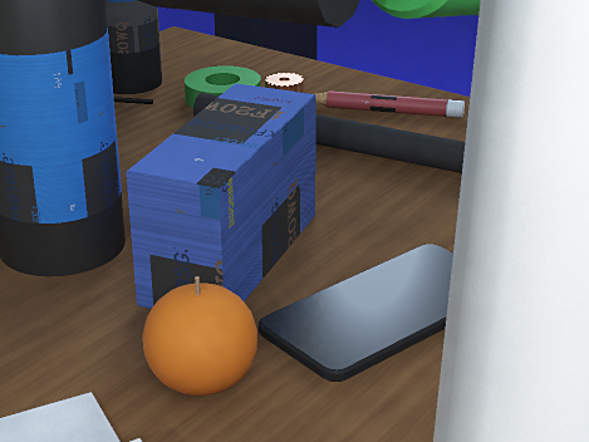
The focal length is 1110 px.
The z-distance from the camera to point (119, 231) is 76.0 centimetres.
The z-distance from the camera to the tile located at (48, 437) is 58.3 centimetres.
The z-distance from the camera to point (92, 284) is 72.8 centimetres.
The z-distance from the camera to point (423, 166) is 88.7 centimetres.
